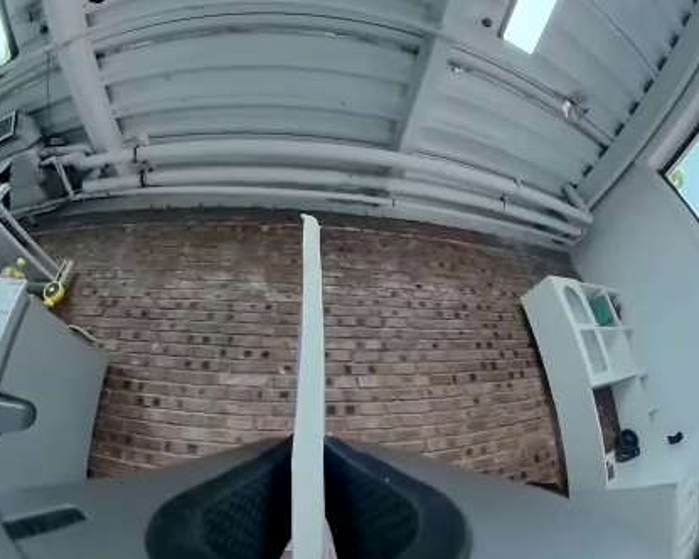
Could you estimate how far the spot at (x=479, y=95) is from the camera in centimeters?
146 centimeters
So how far away from us is the spot at (x=411, y=256) in this picture in centimeters?
160 centimeters
I want the one farther from the camera, the spot at (x=366, y=204) or the spot at (x=529, y=317).
the spot at (x=366, y=204)
